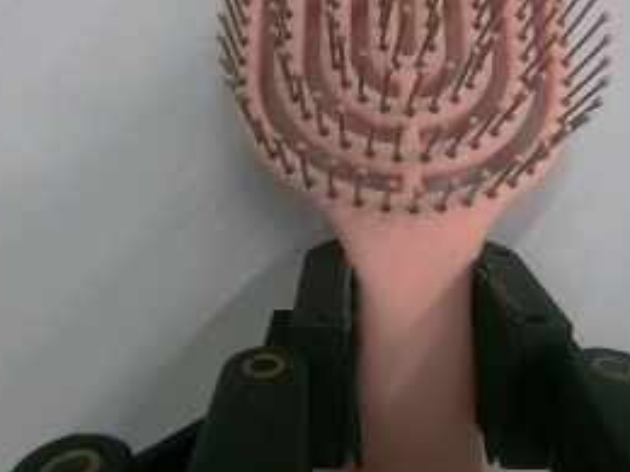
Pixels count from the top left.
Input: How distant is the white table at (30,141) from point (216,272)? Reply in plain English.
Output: Somewhere around 5.2 cm.
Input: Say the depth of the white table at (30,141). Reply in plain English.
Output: Roughly 12.3 cm.
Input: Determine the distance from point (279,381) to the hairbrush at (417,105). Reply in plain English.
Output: I get 4.9 cm.
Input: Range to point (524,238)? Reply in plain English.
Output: The camera is 11.1 cm from point (524,238).
